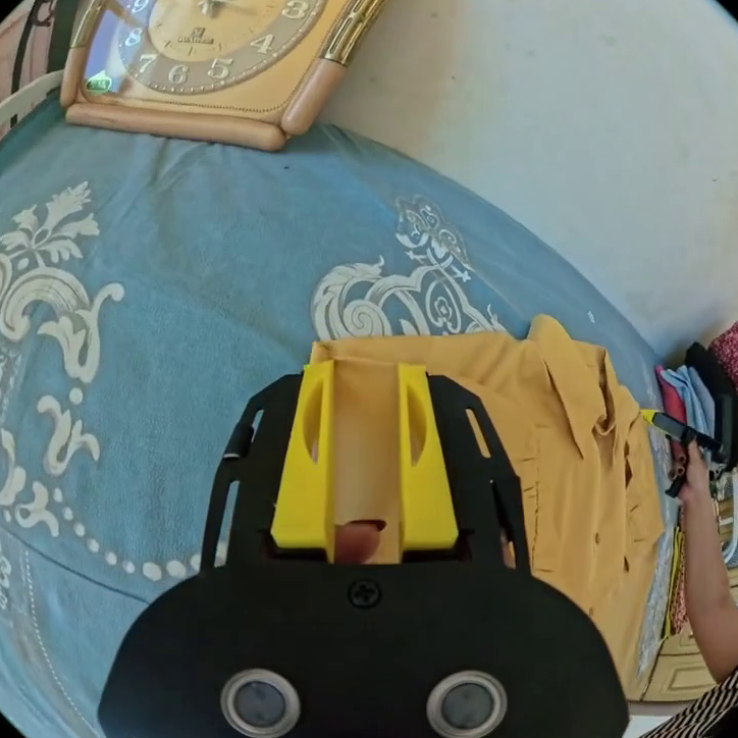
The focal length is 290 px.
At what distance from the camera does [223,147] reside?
10.45 inches

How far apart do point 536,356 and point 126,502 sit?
39.3cm

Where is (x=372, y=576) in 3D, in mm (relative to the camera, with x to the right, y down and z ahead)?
(1, 42, 49)

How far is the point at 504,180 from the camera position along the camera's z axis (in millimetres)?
443

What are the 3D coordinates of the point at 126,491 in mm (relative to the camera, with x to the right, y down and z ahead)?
(-150, 74, 128)

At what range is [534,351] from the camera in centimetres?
29.7

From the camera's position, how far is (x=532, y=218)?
1.640 ft

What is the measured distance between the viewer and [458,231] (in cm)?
38.0

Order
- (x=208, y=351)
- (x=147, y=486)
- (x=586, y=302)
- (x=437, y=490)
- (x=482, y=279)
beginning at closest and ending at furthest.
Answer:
(x=437, y=490) < (x=147, y=486) < (x=208, y=351) < (x=482, y=279) < (x=586, y=302)

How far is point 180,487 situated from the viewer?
14.4cm

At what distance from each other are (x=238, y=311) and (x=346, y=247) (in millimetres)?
132

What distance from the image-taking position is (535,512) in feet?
0.788

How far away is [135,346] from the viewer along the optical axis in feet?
0.529

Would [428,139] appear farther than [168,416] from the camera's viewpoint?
Yes

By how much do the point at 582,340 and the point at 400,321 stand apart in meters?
0.405

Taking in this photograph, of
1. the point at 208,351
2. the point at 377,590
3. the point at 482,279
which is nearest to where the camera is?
the point at 377,590

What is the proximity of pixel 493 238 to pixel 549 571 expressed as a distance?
1.562ft

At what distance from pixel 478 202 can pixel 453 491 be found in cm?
54.6

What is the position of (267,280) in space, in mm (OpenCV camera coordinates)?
(-84, -74, 224)

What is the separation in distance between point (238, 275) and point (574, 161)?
60.6cm

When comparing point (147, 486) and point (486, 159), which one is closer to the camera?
point (147, 486)

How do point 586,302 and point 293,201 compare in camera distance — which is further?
point 586,302

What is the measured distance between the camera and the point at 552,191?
0.437 metres
